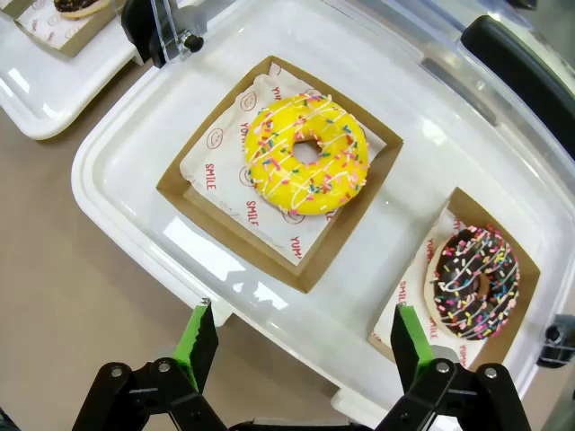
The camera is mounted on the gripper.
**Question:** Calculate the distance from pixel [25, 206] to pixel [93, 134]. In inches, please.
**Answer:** 4.1

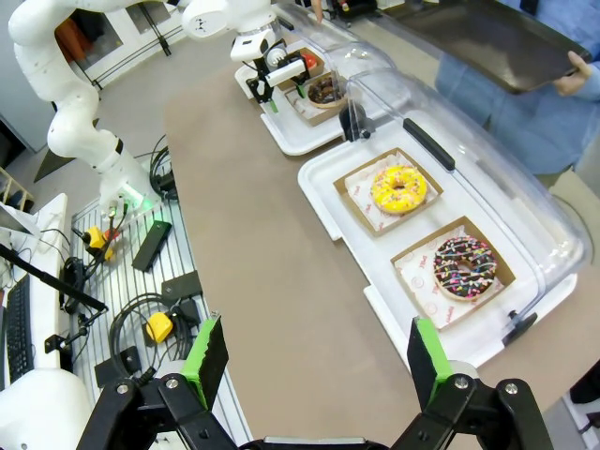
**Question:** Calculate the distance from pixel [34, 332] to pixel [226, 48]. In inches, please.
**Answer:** 122.4

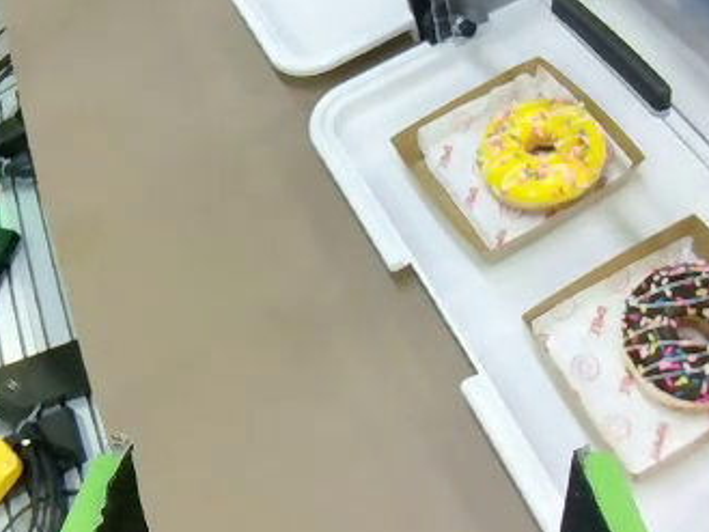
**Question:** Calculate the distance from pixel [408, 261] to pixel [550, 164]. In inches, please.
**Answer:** 4.8

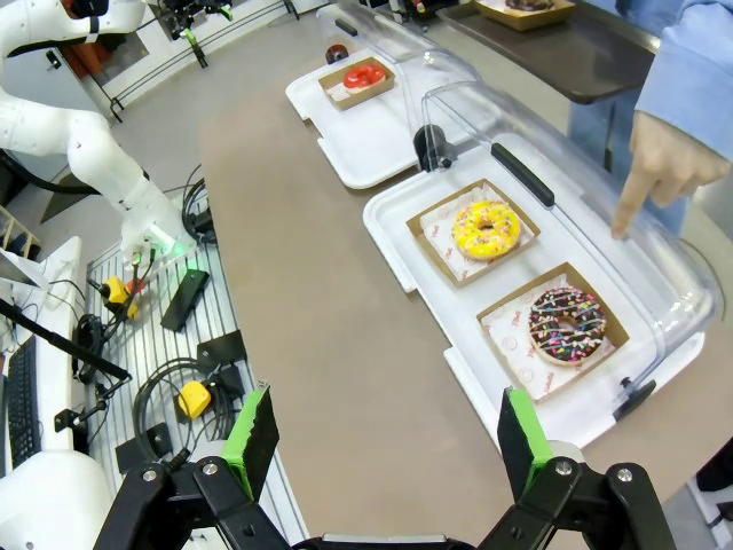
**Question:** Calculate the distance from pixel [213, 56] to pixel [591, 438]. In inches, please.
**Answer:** 170.0

